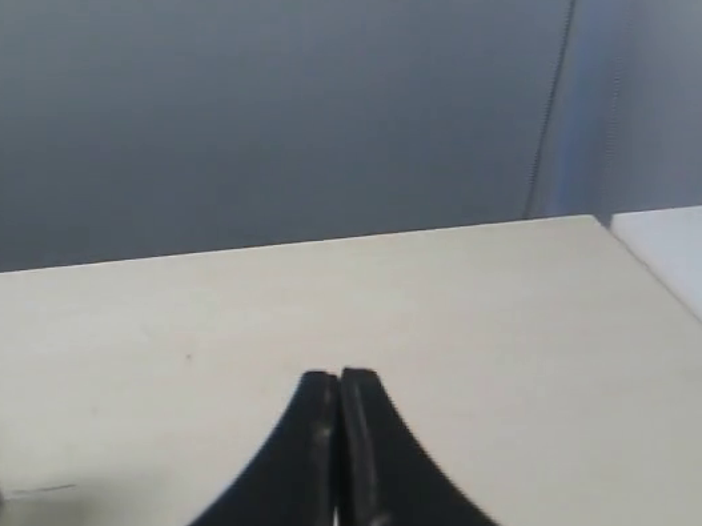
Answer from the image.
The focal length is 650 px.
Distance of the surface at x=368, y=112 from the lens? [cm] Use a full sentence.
The estimated depth of the surface at x=368, y=112 from the camera is 84.6 cm.
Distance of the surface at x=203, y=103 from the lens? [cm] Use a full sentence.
The estimated depth of the surface at x=203, y=103 from the camera is 80.5 cm.
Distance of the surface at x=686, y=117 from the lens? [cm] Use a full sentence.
The estimated depth of the surface at x=686, y=117 from the camera is 81.1 cm.
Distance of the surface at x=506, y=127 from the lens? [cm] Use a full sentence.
The estimated depth of the surface at x=506, y=127 from the camera is 89.1 cm.
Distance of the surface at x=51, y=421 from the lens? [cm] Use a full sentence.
The estimated depth of the surface at x=51, y=421 from the camera is 49.9 cm.
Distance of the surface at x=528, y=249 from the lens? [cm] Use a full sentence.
The estimated depth of the surface at x=528, y=249 from the camera is 68.6 cm.
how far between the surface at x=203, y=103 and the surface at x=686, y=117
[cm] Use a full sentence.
The straight-line distance between the surface at x=203, y=103 and the surface at x=686, y=117 is 59.4 cm.
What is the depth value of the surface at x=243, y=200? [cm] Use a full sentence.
The surface at x=243, y=200 appears at a camera distance of 87.7 cm.
